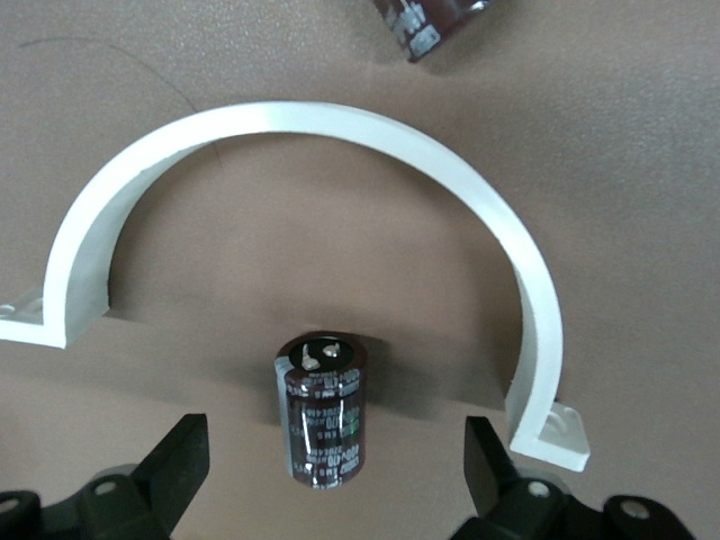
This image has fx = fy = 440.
the dark brown electrolytic capacitor at x=421, y=23 horizontal offset from tool tip: Right 2.3 cm
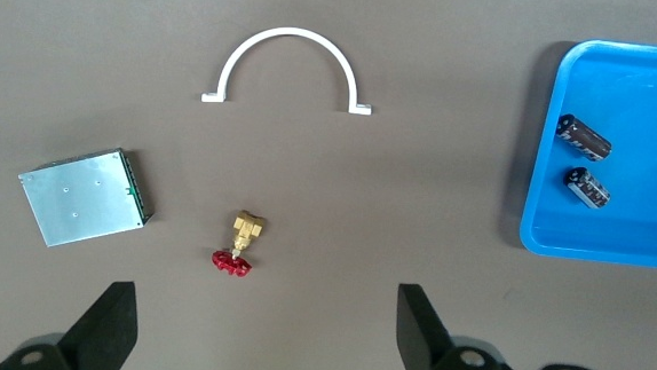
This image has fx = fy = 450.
the red handle horizontal offset from tool tip: Left 6.4 cm
